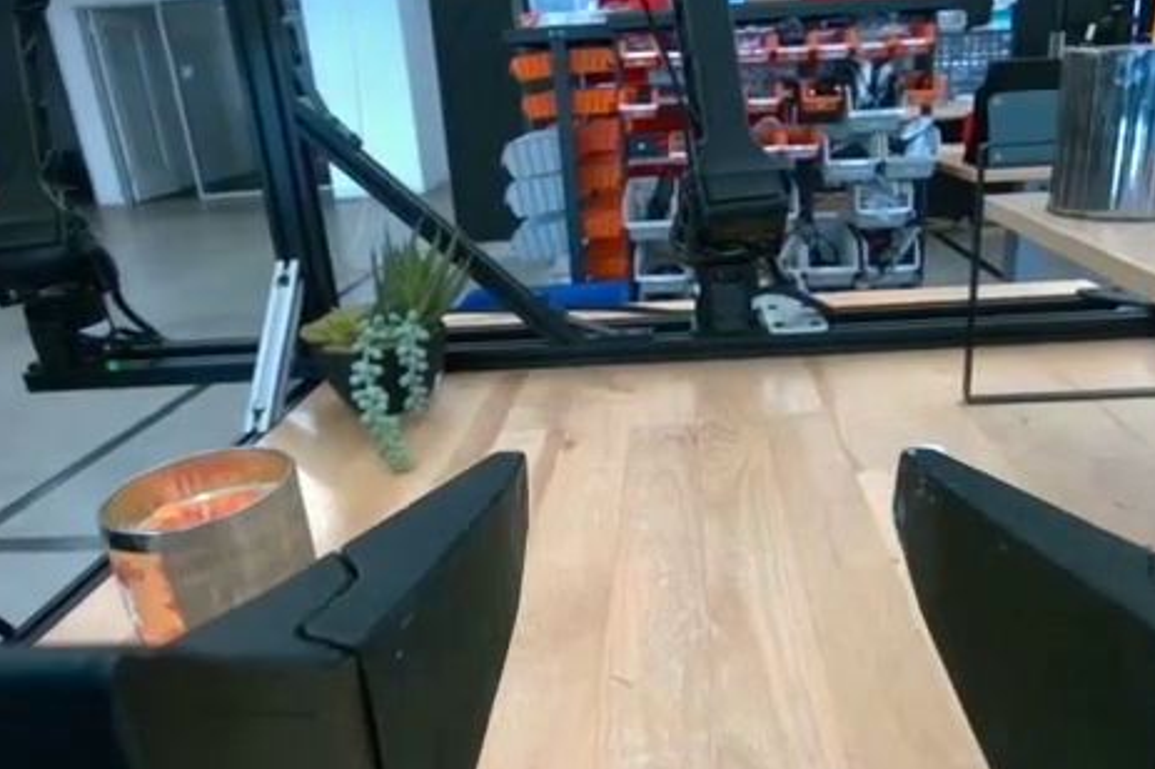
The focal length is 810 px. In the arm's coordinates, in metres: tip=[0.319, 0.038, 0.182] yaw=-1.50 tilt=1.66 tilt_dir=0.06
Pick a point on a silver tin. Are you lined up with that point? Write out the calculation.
Silver tin: at (1128, 128)
Going straight down, the gripper lands: below the picture
Offset right in the picture ≈ 0.254 m
Offset up in the picture ≈ 0.339 m
Picture right, in the arm's axes = (cos(yaw), sin(yaw)) = (cos(-1.50), sin(-1.50)) = (0.071, -0.997)
Picture up, in the arm's axes = (-sin(yaw), cos(yaw)) = (0.997, 0.071)
Move = offset right × picture right + offset up × picture up = 0.254 × (0.071, -0.997) + 0.339 × (0.997, 0.071) = (0.356, -0.229) m
Target = tip + move = (0.319, 0.038) + (0.356, -0.229) = (0.675, -0.191) m
Length of the move = √(0.356² + (-0.229)²) = 0.423 m
Lined up (within 0.02 m)? 0.423 ≥ 0.02, so no
